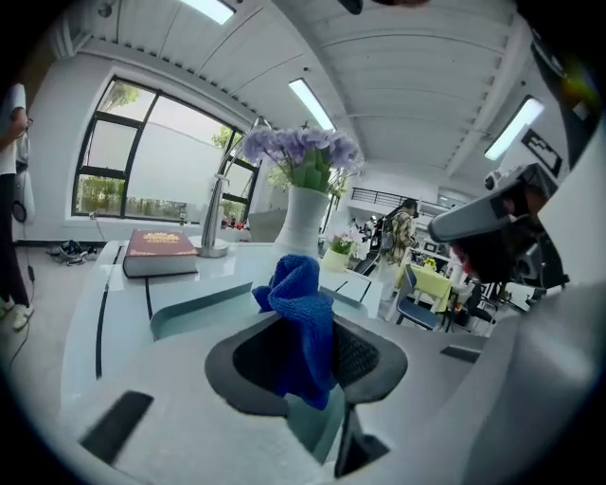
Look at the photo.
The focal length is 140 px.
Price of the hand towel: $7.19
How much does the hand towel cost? The hand towel costs $7.19.
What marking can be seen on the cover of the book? The reddish-brown cover has gold-coloured decoration or lettering on it.
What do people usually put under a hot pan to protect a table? A trivet or heatproof mat
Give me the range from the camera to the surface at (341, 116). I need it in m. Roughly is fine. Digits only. 2.0
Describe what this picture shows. A gripper holds a blue cloth in front of a pale table with a book, a lamp and a white vase of purple flowers, in a bright room with large windows and a few people.
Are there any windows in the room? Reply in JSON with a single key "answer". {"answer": "yes"}
